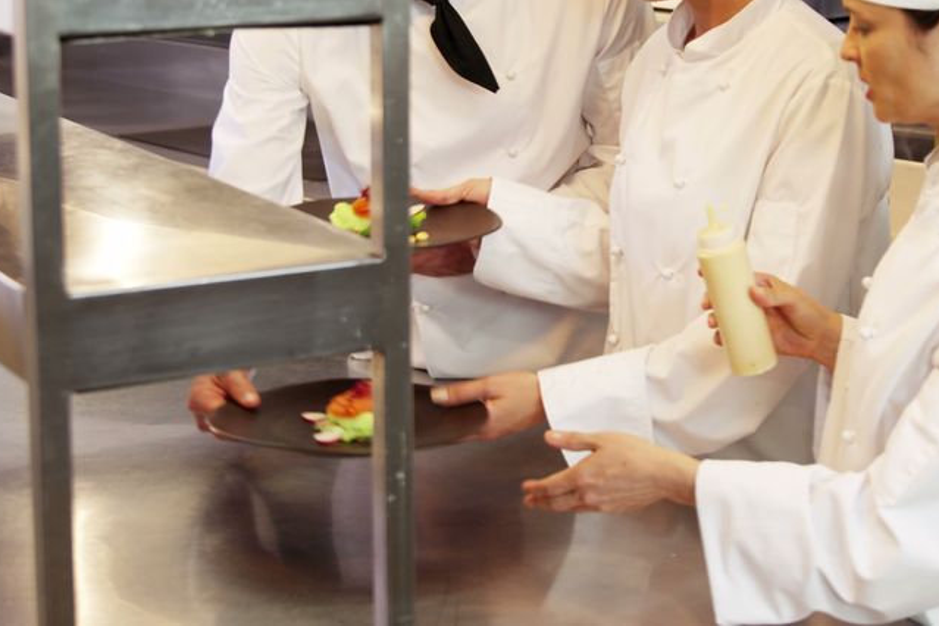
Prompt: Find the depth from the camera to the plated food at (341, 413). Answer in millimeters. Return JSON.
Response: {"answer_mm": 2730}

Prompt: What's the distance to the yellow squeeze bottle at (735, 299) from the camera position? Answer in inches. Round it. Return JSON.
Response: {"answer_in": 105}

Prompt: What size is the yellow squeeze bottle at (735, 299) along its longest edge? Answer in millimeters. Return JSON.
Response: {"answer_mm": 183}

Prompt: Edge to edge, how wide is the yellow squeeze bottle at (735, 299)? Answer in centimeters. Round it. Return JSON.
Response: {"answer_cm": 5}

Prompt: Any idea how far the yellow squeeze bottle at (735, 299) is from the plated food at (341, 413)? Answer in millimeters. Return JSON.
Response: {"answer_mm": 437}

